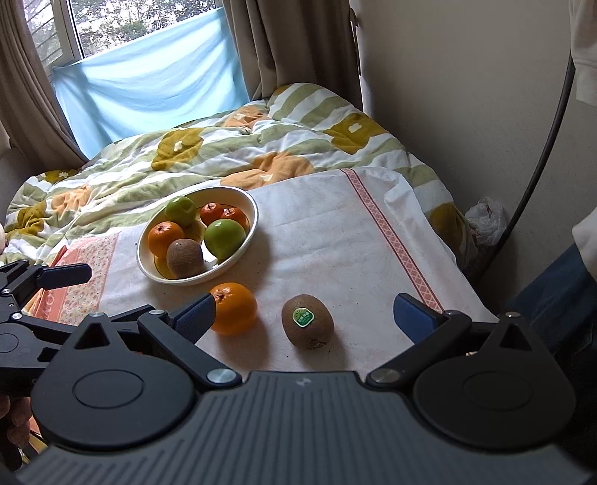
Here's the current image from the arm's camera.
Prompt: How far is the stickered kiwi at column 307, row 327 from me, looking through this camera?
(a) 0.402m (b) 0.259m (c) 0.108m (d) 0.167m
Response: b

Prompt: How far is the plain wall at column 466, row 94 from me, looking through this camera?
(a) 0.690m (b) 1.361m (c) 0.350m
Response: a

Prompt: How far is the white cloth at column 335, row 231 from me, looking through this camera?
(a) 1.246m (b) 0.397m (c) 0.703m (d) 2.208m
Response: b

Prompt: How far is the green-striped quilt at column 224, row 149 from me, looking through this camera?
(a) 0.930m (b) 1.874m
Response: a

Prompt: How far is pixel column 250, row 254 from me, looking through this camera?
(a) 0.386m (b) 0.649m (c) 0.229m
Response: a

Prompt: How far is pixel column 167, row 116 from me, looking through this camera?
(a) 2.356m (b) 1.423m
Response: b

